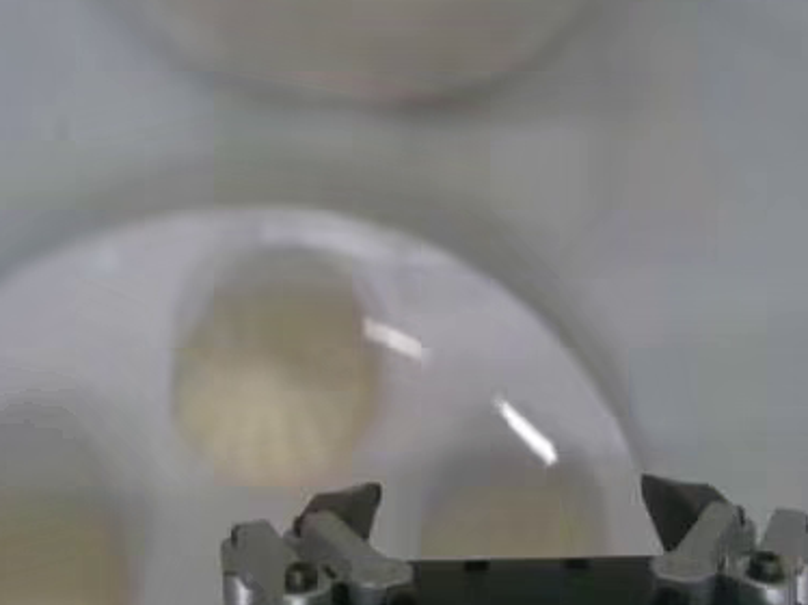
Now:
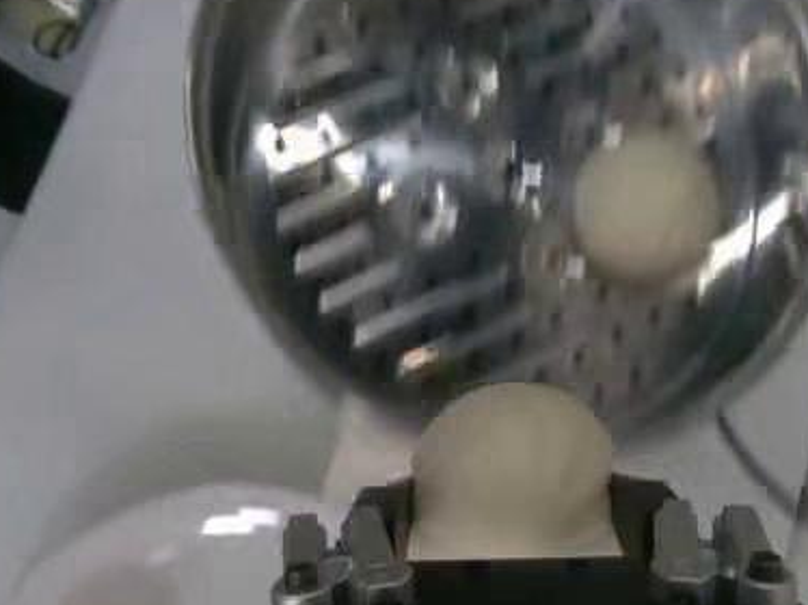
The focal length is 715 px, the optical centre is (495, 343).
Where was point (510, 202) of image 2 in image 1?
out of view
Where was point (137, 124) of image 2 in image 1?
out of view
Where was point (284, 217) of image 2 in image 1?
out of view
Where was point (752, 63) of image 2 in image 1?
out of view
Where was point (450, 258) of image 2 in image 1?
out of view
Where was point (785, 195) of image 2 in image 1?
out of view
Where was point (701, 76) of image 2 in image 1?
out of view
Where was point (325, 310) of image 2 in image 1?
out of view
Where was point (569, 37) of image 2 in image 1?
out of view
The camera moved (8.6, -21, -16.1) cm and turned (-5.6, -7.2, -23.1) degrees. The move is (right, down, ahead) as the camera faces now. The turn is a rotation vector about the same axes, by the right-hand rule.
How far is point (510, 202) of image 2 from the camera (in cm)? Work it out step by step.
Match in image 1: out of view, so can't triangulate
Depth ≈ 37.2 cm
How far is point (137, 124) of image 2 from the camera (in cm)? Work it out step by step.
Match in image 1: out of view, so can't triangulate
Depth ≈ 49.0 cm
